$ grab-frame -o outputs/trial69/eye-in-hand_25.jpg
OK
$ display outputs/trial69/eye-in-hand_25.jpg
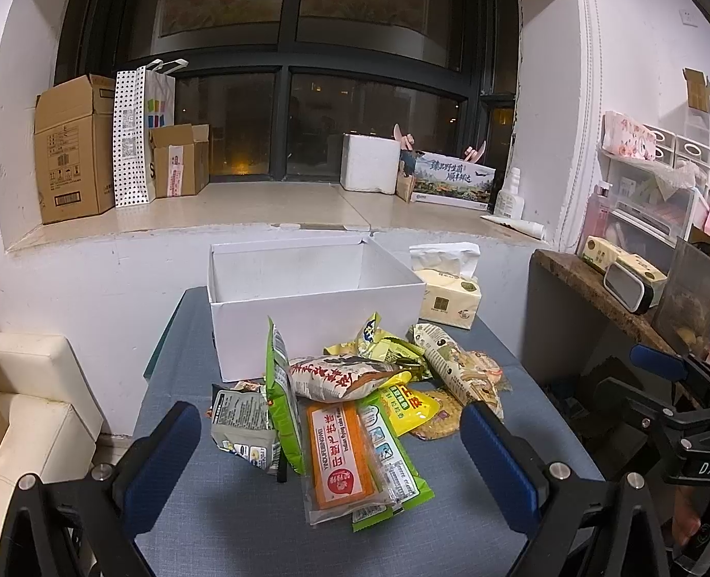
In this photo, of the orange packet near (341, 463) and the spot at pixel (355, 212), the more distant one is the spot at pixel (355, 212).
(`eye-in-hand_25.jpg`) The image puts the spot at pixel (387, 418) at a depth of 31.6 cm.
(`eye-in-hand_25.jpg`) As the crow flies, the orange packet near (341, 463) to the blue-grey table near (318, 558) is 9.7 cm.
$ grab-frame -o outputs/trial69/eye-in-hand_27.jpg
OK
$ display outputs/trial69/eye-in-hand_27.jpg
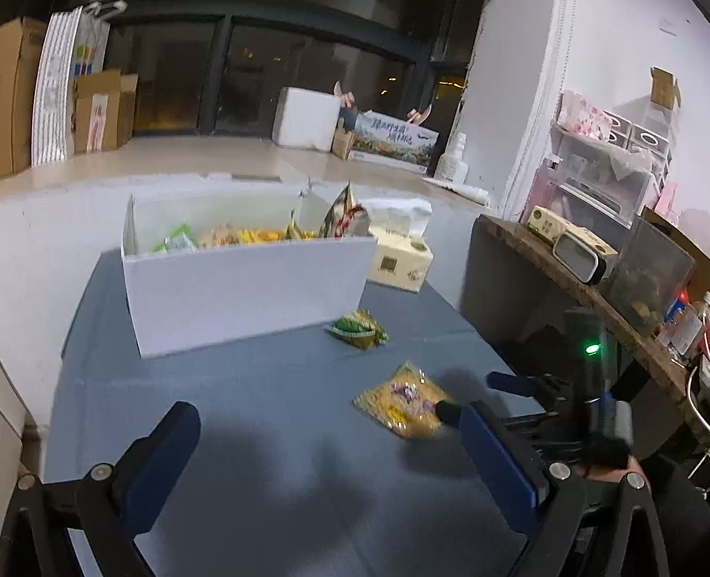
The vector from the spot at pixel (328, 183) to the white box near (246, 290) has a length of 32.6 cm.
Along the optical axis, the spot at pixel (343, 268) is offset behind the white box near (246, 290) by 6.2 cm.
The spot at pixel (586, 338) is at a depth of 16.8 cm.
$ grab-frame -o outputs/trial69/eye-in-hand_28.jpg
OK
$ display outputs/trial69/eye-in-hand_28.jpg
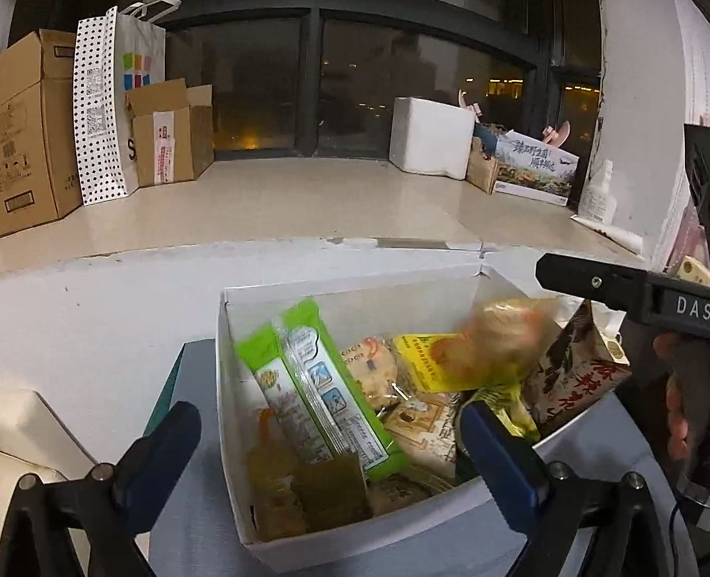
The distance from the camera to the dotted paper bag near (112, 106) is 36.4 cm.
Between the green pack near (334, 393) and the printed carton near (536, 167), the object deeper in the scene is the printed carton.
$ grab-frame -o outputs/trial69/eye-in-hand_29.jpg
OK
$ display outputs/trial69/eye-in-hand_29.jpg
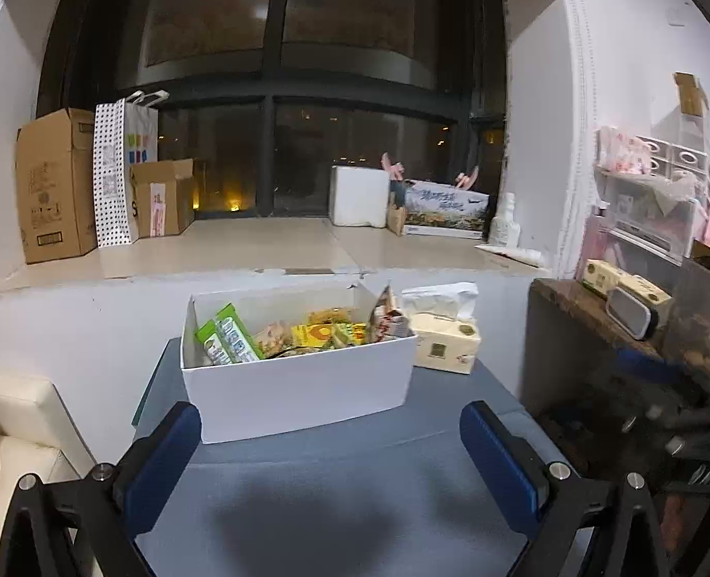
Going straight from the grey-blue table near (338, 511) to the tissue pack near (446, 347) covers 31.5 cm.
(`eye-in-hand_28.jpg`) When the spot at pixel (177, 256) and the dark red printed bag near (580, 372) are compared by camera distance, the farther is the spot at pixel (177, 256).
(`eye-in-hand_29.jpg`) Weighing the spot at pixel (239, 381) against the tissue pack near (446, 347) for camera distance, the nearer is the spot at pixel (239, 381).
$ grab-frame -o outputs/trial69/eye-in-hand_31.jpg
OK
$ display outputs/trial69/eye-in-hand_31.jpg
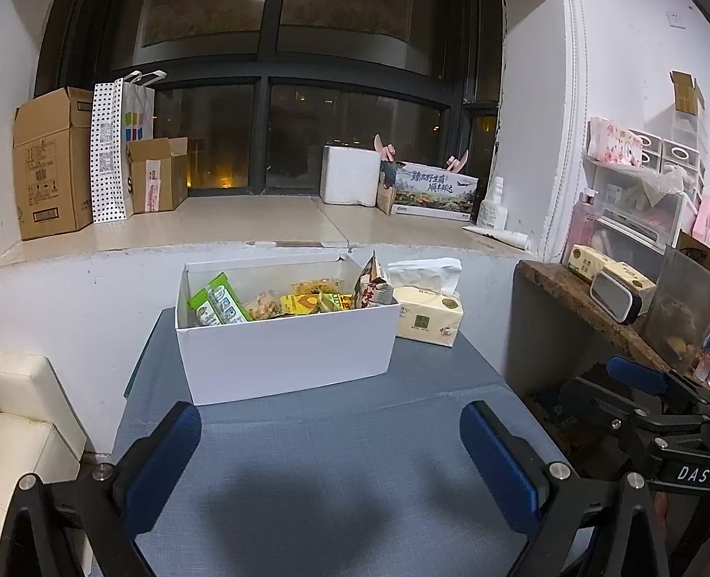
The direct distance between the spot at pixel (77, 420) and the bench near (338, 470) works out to 85.2 cm.
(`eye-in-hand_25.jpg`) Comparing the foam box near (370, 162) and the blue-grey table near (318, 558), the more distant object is the foam box.
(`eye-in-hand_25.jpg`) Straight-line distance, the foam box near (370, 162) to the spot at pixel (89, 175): 80.4 cm.
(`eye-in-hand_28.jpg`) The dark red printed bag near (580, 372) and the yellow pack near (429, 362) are 13.8 cm apart.
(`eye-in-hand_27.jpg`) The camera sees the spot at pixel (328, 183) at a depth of 56.2 cm.
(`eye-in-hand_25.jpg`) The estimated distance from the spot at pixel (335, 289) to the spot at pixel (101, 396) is 75.6 cm.
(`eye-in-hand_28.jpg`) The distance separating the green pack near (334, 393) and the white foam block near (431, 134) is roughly 62.8 cm.
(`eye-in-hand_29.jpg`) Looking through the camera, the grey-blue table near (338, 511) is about 26.7 cm away.
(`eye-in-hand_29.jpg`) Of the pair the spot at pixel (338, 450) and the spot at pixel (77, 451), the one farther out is the spot at pixel (77, 451).
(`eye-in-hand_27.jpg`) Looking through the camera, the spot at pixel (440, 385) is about 36.1 cm away.
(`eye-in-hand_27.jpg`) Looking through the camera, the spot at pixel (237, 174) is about 48.4 cm away.
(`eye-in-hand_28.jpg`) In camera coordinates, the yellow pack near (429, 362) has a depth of 27.8 cm.
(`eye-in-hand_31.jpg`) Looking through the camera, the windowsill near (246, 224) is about 66.6 cm away.
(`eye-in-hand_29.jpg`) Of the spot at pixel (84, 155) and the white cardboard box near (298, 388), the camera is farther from the spot at pixel (84, 155).
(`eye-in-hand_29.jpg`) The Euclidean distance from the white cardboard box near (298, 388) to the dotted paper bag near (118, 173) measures 71.8 cm.
